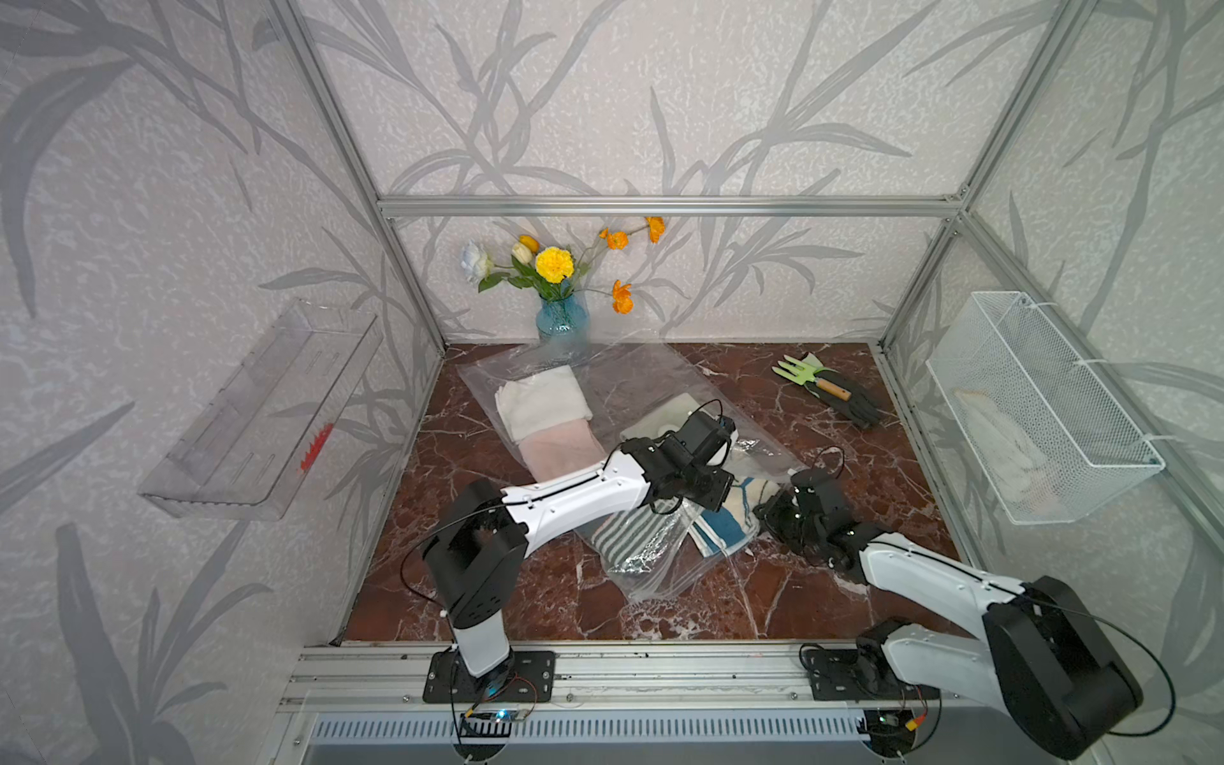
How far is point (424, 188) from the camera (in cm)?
94.9
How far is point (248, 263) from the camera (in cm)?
68.1
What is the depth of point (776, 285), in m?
1.147
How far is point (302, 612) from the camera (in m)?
0.785
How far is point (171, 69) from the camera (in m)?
0.564
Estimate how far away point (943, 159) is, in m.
0.910
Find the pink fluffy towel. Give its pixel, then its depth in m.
(563, 448), 1.006 m
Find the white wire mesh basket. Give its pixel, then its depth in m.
(1066, 452), 0.610 m
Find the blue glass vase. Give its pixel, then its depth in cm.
(558, 323), 112.8 cm
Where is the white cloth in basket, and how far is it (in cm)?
(1024, 475), 73.9 cm
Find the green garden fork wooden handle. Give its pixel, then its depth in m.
(824, 386), 1.119 m
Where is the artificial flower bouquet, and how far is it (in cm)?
(552, 272), 92.2 cm
